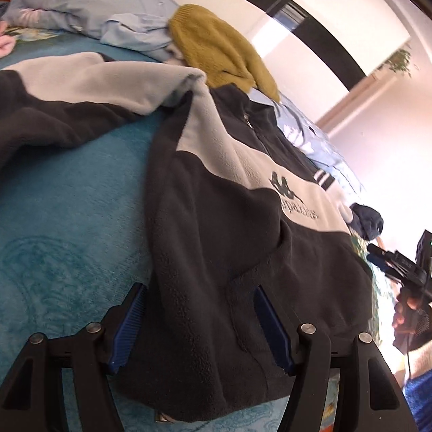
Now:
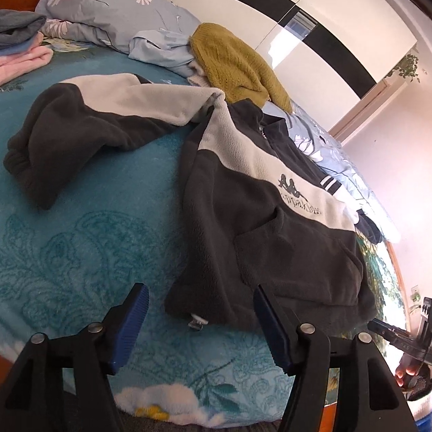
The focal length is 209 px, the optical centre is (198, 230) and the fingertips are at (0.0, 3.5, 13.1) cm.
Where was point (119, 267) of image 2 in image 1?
[49, 320]
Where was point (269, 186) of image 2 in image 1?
[268, 197]
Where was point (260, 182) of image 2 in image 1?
[257, 193]
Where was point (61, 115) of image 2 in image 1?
out of view
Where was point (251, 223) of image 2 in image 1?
[249, 255]
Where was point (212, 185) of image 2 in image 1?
[195, 201]
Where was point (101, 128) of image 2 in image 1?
[26, 122]
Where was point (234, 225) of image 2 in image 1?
[226, 258]
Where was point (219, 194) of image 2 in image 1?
[204, 212]
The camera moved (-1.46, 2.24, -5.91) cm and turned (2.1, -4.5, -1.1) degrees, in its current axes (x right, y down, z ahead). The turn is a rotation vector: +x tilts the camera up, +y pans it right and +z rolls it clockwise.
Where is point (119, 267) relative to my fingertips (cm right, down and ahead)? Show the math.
In image 1: (49, 320)
Lens distortion: too large to triangulate
Estimated depth ≈ 14.7 cm
Right of the camera ≈ -6.0 cm
Down from the camera ≈ 2.8 cm
From the fingertips = (right, down, depth) − fingertips = (-6.0, 2.8, 14.7) − (0.0, 3.5, 13.1) = (-6.0, -0.7, 1.6) cm
Would closing now pinch that exact spot? no
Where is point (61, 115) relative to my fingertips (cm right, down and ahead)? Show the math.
In image 1: out of view, so can't triangulate
Estimated depth ≈ 14.1 cm
Right of the camera ≈ -12.7 cm
Down from the camera ≈ -10.7 cm
From the fingertips = (right, down, depth) − fingertips = (-12.7, -10.7, 14.1) − (0.0, 3.5, 13.1) = (-12.7, -14.2, 1.0) cm
Would closing now pinch that exact spot? no
